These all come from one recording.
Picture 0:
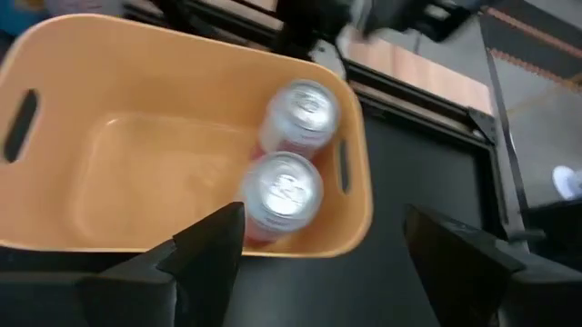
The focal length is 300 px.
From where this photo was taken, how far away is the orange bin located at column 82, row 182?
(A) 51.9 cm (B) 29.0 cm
(B) 29.0 cm

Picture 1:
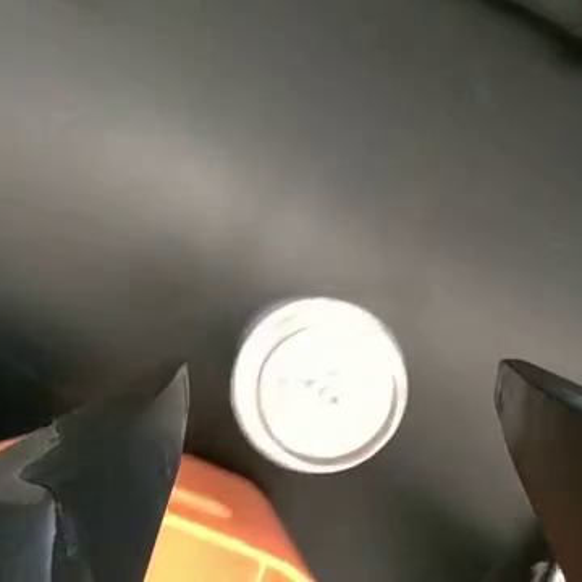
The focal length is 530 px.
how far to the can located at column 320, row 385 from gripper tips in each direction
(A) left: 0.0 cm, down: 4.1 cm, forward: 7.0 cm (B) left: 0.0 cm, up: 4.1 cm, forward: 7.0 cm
(A) left: 0.0 cm, down: 4.1 cm, forward: 7.0 cm

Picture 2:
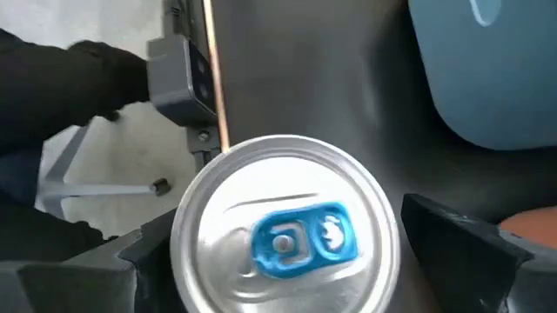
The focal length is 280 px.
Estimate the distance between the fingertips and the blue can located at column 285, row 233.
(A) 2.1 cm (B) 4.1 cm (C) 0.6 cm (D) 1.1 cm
(B) 4.1 cm

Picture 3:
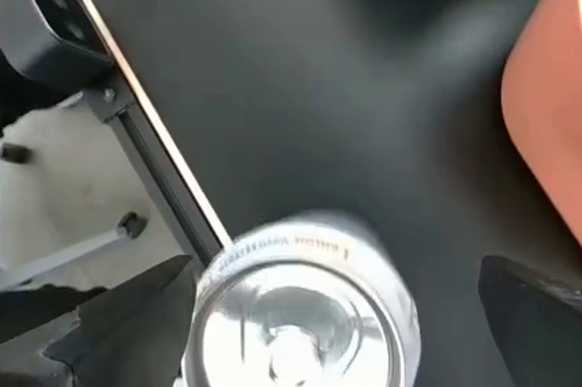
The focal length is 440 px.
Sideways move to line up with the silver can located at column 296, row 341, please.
left: 1.0 cm

